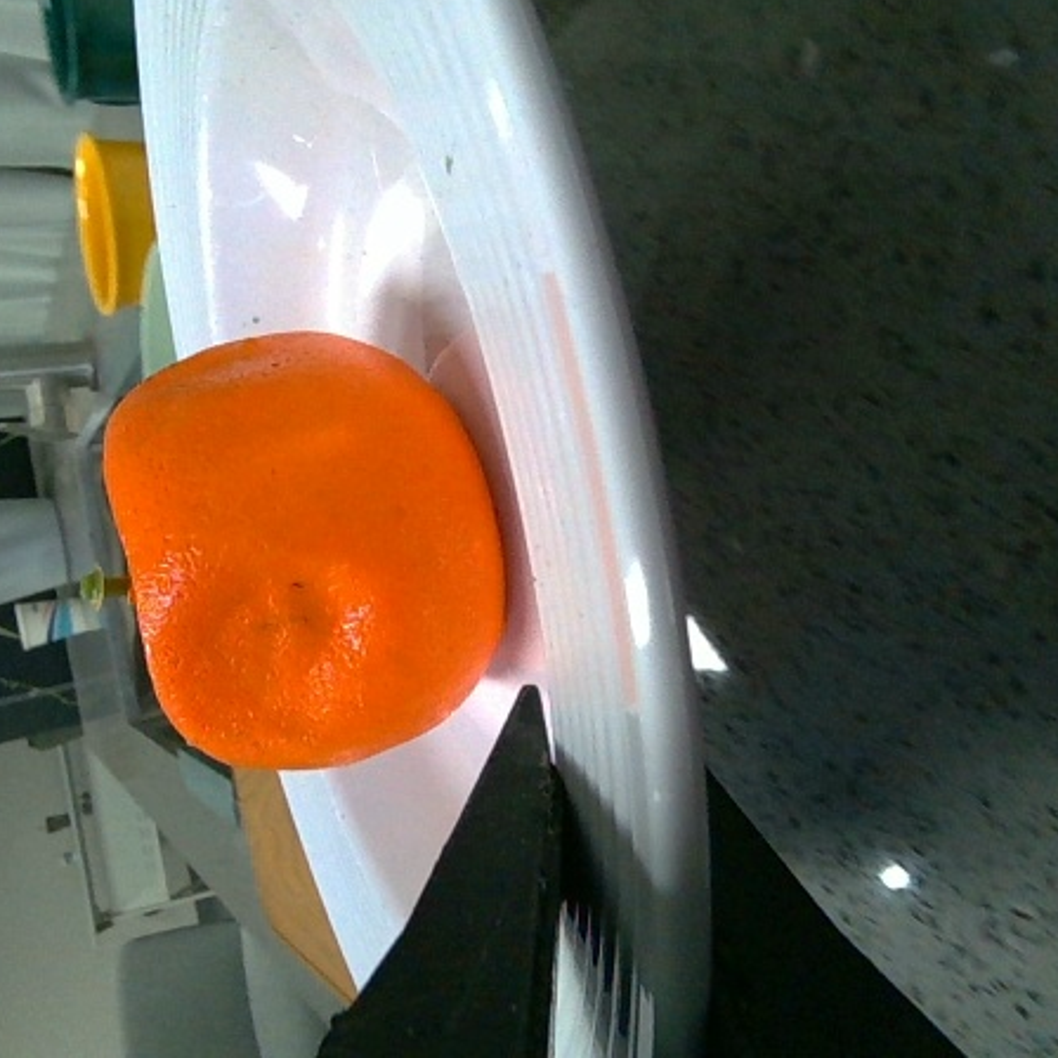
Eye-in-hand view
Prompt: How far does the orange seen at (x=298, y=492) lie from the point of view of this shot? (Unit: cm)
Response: ~13.3 cm

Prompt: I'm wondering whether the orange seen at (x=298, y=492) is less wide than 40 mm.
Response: nope

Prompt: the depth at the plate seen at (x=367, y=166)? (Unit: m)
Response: ~0.165 m

